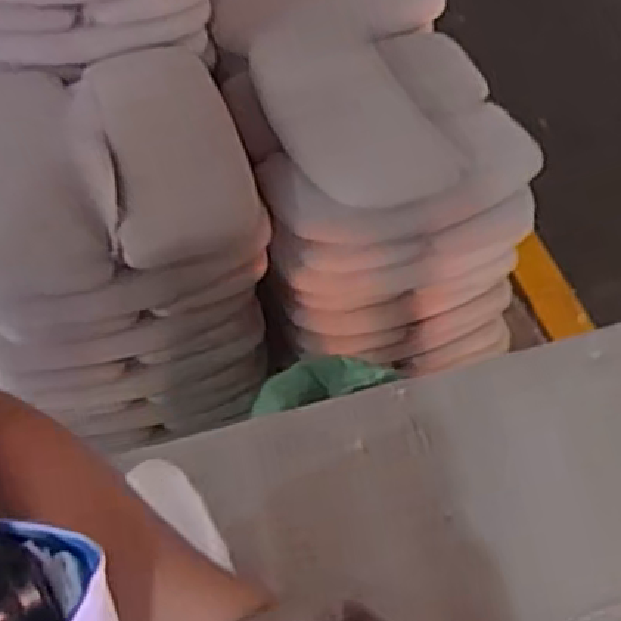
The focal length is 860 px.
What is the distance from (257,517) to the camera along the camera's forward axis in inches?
32.20

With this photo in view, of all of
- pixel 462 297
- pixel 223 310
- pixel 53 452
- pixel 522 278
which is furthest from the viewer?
pixel 522 278

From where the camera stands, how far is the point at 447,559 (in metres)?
0.797

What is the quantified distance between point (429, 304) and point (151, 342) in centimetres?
49.2

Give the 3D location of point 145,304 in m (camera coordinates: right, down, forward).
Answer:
(-0.234, -0.008, 1.220)

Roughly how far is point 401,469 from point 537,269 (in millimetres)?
1417

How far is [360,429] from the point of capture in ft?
2.808

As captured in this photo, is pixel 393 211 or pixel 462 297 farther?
pixel 462 297

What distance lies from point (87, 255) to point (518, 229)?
697mm

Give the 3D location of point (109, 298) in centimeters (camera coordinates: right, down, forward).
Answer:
(-27.8, -1.6, 119.2)

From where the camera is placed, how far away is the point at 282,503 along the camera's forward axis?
825mm

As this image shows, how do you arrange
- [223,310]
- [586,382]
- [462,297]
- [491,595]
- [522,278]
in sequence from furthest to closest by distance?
[522,278] > [462,297] > [223,310] > [586,382] > [491,595]

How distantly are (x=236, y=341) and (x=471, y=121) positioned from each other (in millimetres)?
559

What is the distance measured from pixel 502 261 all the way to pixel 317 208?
1.204 feet

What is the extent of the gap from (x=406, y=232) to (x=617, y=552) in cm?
64.0

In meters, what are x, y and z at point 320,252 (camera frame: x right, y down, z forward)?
(0.016, -0.090, 1.350)

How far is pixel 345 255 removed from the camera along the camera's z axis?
134.6 centimetres

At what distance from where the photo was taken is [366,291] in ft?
4.659

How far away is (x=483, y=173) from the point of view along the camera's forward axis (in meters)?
1.307

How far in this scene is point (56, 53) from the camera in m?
1.379

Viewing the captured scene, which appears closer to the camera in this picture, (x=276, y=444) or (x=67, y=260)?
(x=276, y=444)

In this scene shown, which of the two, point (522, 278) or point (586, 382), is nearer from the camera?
point (586, 382)

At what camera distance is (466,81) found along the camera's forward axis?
4.985 ft
